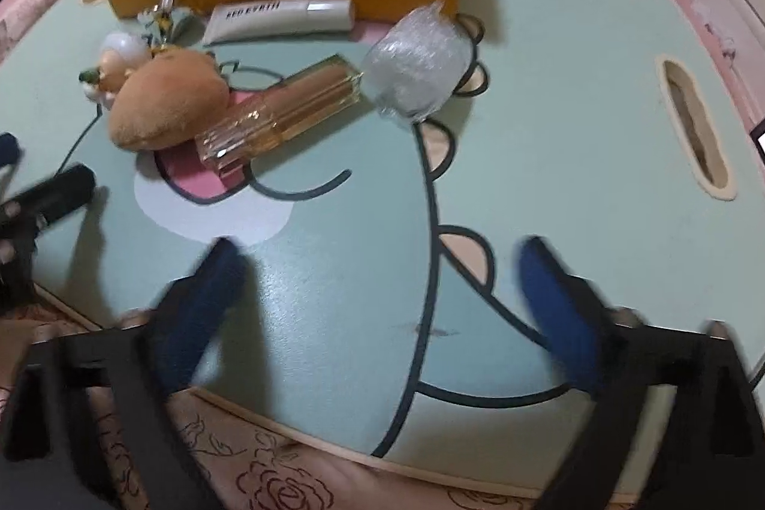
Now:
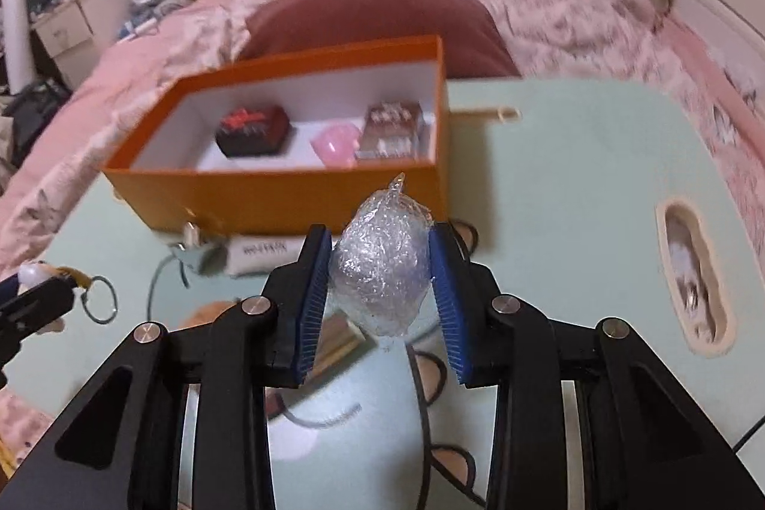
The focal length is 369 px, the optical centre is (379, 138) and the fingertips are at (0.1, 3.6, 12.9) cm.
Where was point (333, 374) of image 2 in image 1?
[316, 138]
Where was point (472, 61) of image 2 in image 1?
out of view
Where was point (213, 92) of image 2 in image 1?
out of view
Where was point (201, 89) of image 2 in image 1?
out of view
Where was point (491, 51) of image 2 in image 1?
out of view
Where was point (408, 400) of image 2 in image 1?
[410, 169]
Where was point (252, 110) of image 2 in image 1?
out of view
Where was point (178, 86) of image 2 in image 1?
out of view
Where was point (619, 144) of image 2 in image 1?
[619, 4]
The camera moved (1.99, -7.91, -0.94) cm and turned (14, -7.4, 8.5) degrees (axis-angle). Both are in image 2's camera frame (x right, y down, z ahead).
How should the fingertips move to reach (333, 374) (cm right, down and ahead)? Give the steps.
Match in image 1: (316, 138)
Lens distortion: too large to triangulate
Estimated depth: about 15.5 cm
Right of the camera: about -2.3 cm
Down from the camera: about 11.7 cm
Offset = (right, down, depth) - fingertips = (-2.3, 11.7, 15.5) - (0.1, 3.6, 12.9) = (-2.4, 8.1, 2.6) cm
If I closed now, would that point be between the fingertips? no
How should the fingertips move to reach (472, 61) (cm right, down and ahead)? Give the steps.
Match in image 1: out of view, so can't triangulate
Estimated depth: about 32.6 cm
Right of the camera: about 8.6 cm
Down from the camera: about -7.1 cm
Offset = (right, down, depth) - fingertips = (8.6, -7.1, 32.6) - (0.1, 3.6, 12.9) = (8.5, -10.7, 19.7) cm
If I closed now, would that point be between the fingertips? no
